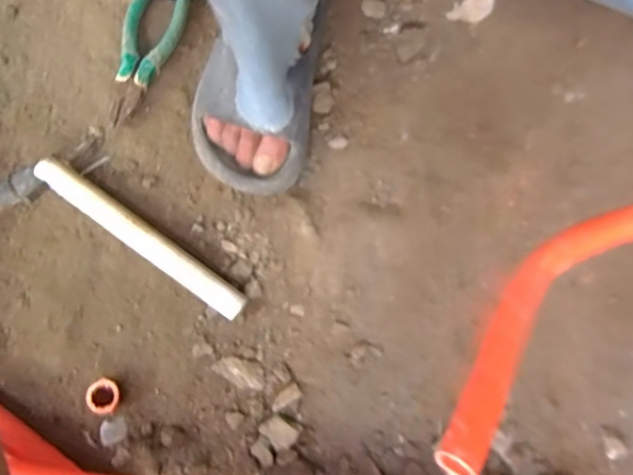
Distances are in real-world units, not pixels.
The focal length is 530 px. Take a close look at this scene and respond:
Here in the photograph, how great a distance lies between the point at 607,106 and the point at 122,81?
0.533m

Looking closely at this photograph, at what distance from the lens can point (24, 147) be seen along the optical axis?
1.763ft

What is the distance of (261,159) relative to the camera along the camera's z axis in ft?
1.738

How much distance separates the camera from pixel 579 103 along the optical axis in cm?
58.5

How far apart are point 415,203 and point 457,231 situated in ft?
0.171

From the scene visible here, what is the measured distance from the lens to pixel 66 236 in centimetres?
52.1

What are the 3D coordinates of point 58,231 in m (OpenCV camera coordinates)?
(-0.251, -0.006, 0.522)

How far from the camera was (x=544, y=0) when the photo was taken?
2.018 ft

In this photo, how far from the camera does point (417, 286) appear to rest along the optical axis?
1.724ft

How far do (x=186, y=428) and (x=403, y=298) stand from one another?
0.236 meters

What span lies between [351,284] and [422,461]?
0.173 metres

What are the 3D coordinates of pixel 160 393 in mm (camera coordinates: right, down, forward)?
(-142, 142, 493)

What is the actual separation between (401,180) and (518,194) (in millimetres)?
125

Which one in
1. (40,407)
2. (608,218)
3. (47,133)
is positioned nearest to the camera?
(608,218)

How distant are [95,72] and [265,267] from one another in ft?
0.909

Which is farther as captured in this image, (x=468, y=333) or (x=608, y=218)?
(x=468, y=333)

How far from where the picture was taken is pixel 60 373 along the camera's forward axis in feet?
1.599

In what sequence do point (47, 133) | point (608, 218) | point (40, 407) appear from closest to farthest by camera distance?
point (608, 218) < point (40, 407) < point (47, 133)

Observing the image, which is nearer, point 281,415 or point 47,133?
point 281,415

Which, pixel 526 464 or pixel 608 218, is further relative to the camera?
pixel 526 464

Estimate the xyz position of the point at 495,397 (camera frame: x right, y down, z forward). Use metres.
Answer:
(0.110, 0.098, 0.324)

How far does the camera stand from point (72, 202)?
51.4 cm

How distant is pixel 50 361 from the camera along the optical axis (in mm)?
488
